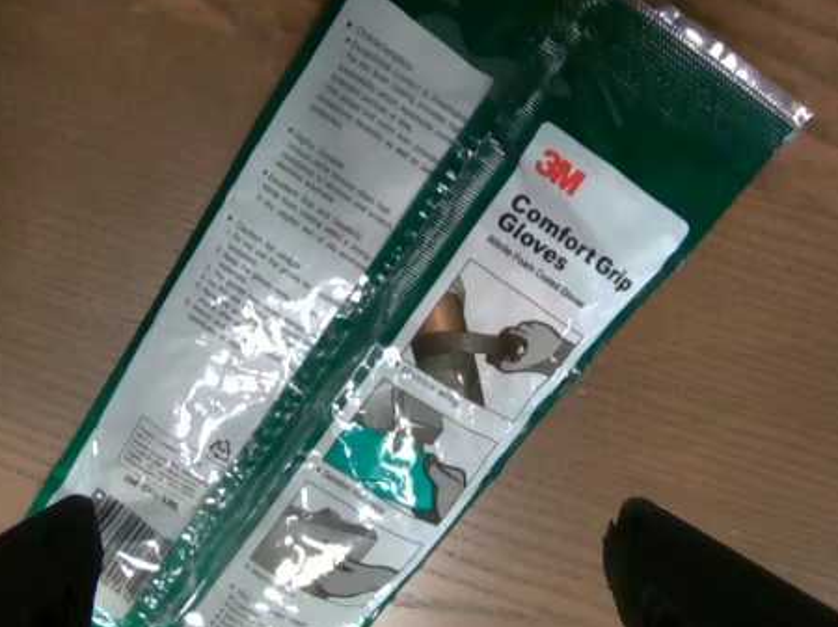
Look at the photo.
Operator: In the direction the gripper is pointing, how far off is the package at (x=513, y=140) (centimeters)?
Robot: In the gripper's forward direction, the gap from the tips to the package at (x=513, y=140) measures 12.5 centimeters.
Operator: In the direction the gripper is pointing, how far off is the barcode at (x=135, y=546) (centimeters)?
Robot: In the gripper's forward direction, the gap from the tips to the barcode at (x=135, y=546) measures 10.4 centimeters.
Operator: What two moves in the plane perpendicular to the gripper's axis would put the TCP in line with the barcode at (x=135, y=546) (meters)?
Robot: In the end effector's frame, pointing the fingers straight at the barcode at (x=135, y=546) calls for a shift of 0.085 meters to the left and 0.116 meters down.
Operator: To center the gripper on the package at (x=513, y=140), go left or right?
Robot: From the hand's current position, the package at (x=513, y=140) is to the right.
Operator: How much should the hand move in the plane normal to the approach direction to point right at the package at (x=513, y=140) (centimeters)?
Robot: In the gripper frame, pointing the fingers straight at the package at (x=513, y=140) calls for a shift of 5.2 centimeters to the right and 3.9 centimeters up.
